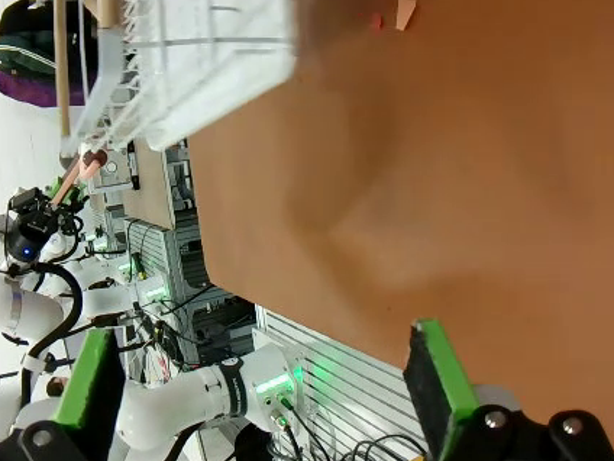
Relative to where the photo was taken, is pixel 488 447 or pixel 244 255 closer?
pixel 488 447

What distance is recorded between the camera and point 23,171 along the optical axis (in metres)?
3.10

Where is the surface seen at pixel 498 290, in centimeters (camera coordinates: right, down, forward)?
(17.9, 5.7, 46.6)

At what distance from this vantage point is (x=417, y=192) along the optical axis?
544 mm

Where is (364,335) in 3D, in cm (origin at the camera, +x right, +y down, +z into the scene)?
(7.6, 13.9, 68.2)

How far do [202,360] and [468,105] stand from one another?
1.98 m

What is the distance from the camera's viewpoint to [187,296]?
2.13m

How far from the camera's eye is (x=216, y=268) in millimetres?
1161

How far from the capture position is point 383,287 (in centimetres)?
63.1

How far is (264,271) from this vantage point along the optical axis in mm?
936

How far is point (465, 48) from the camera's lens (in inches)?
17.50

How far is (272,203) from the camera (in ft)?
2.81

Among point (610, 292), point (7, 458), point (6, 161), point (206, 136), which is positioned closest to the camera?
point (7, 458)

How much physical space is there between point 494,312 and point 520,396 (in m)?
0.09

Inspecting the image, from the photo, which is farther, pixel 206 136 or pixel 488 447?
pixel 206 136

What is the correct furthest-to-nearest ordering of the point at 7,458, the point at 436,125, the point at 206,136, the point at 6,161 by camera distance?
1. the point at 6,161
2. the point at 206,136
3. the point at 436,125
4. the point at 7,458

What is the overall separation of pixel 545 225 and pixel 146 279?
6.858 ft

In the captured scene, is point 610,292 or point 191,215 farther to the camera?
point 191,215

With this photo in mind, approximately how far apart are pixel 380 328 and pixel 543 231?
0.938 feet

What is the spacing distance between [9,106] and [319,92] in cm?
314.6

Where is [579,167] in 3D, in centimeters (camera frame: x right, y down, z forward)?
(21.3, -4.7, 36.8)

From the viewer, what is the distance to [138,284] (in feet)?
7.42

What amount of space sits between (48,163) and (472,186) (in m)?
3.33
